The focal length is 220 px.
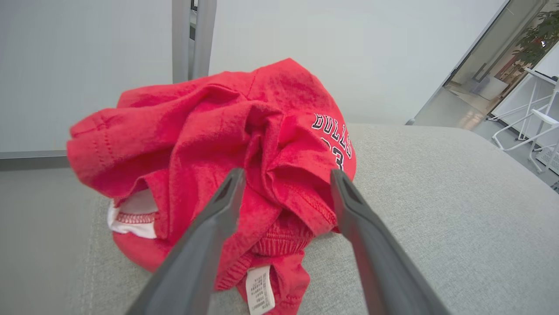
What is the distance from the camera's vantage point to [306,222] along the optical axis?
0.147 meters

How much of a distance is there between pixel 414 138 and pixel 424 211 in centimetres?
25.8

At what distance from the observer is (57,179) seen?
1.797 feet

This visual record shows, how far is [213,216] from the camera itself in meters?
0.082

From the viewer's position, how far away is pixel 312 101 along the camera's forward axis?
0.178 metres

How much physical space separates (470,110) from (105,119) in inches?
144.97

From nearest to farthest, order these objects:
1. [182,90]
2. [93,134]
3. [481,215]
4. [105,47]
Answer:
1. [93,134]
2. [182,90]
3. [481,215]
4. [105,47]

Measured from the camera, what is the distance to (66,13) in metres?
0.356

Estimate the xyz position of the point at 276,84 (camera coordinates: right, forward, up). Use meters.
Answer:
(-0.002, 0.171, 0.072)

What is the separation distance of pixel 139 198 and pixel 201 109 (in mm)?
67

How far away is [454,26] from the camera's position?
688mm

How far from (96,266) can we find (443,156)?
58.1cm

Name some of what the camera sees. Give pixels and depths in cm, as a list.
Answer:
- tag (259,289): 14.3 cm
- clothing (227,131): 13.2 cm

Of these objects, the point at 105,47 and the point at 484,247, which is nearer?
the point at 484,247

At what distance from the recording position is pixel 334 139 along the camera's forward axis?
6.91 inches

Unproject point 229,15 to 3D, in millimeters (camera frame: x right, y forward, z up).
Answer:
(-108, 457, 346)

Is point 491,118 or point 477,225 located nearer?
point 477,225

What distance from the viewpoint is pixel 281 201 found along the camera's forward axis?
14.8cm
